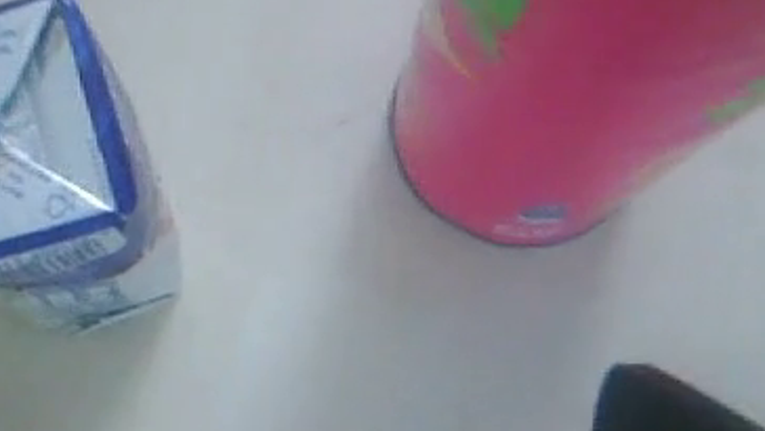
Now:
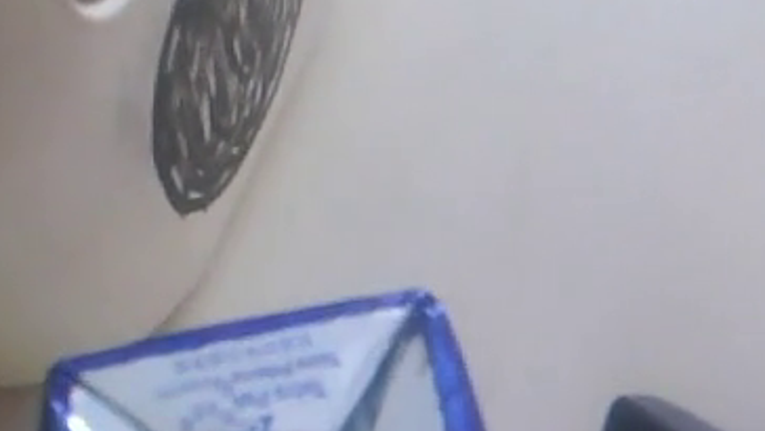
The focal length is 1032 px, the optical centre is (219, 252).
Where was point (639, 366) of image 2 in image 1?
[276, 37]
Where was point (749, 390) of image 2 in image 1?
[343, 44]
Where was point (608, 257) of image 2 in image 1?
out of view
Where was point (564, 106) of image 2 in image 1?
out of view
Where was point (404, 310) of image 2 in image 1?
[49, 1]
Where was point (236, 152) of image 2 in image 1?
out of view
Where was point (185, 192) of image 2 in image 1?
out of view
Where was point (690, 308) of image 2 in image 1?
out of view
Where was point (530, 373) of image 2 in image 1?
[206, 50]
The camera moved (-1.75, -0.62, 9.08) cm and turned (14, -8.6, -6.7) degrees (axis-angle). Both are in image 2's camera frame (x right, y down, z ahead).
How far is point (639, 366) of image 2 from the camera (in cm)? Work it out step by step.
Same point in image 1: (276, 37)
Lens distortion: small
Without the rotation = (276, 37) rotated by (-14, 8.6, 6.7) degrees = (442, 308)
Disparity in x = 442 − 639 = -197 px
Pixels from centre = 442 − 219 = 223 px
Depth = (focal length × move right − pixels from centre × move ahead) ÷ disparity = (1032 × (-1.75) − 223 × 9.08) ÷ (-197) = (-1806 − 2024.84) ÷ (-197) = -3830.84 ÷ (-197) = 19.4 cm
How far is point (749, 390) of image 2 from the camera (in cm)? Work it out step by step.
Same point in image 1: (343, 44)
Lens distortion: small
Without the rotation = (343, 44) rotated by (-14, 8.6, 6.7) degrees = (510, 322)
Disparity in x = 510 − 749 = -239 px
Pixels from centre = 510 − 219 = 291 px
Depth = (focal length × move right − pixels from centre × move ahead) ÷ disparity = (1032 × (-1.75) − 291 × 9.08) ÷ (-239) = (-1806 − 2642.28) ÷ (-239) = -4448.28 ÷ (-239) = 18.6 cm
